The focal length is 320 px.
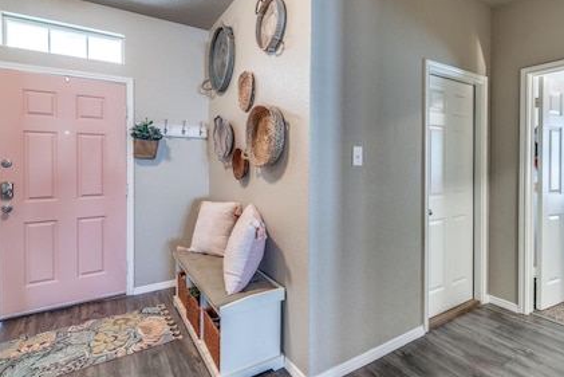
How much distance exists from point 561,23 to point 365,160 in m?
1.95

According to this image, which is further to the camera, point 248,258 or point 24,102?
point 24,102

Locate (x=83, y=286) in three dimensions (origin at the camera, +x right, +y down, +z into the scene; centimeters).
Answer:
(-170, 83, 287)

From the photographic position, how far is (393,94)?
201 centimetres

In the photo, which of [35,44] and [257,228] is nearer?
[257,228]

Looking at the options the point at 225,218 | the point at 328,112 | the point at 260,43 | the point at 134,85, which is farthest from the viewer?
the point at 134,85

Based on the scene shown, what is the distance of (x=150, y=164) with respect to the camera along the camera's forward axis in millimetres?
3065

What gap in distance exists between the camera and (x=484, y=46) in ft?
8.44

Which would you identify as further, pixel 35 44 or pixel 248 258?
pixel 35 44

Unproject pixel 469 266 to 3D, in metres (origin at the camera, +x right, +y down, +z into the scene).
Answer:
(1.65, 0.67, 2.72)

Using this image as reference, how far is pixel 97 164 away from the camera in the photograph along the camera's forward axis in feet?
9.33

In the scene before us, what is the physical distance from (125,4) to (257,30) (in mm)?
1474

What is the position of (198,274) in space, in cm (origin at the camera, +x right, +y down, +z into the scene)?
(-55, 57, 219)

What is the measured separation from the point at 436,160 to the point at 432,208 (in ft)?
1.24

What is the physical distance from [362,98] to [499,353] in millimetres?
1874

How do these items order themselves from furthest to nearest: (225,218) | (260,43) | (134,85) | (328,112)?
(134,85), (225,218), (260,43), (328,112)

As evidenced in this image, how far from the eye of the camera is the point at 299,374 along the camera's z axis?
185 cm

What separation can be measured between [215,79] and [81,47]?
3.76 feet

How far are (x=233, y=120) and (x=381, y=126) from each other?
1.26m

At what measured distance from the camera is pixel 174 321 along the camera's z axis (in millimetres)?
2573

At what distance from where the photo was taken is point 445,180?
2.46 metres

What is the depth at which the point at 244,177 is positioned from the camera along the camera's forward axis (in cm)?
247

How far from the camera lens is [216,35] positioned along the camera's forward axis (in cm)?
283
